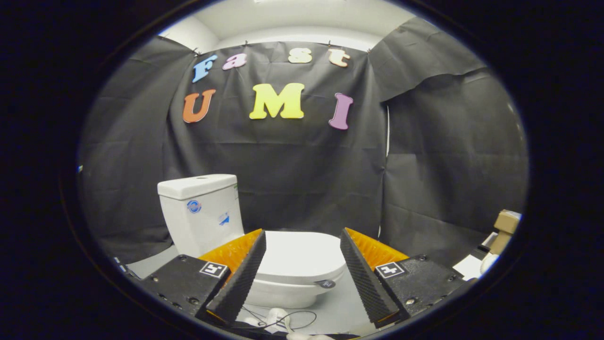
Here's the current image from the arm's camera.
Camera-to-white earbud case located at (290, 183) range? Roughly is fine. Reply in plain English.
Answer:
I can't tell, because I don't see any white earbud case.
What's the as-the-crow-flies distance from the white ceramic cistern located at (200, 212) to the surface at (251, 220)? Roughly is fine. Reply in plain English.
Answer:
Just about 86 centimeters.
